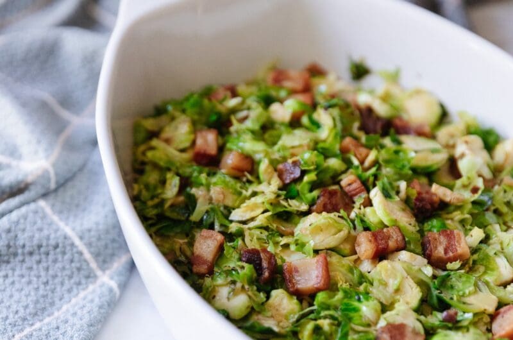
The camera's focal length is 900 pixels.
Q: Looking at this photo, what's the depth of the point at (28, 8) in cm?
A: 50.1
Q: Looking at this photo, what's the depth of the shaved brussels sprouts at (397, 218) in cm?
A: 37.4
Q: Looking at this photo, what's the depth of the browned bacon piece at (379, 242) in cm?
A: 36.2
Q: Looking at this photo, what's the depth of the point at (185, 147) in cm?
A: 41.7
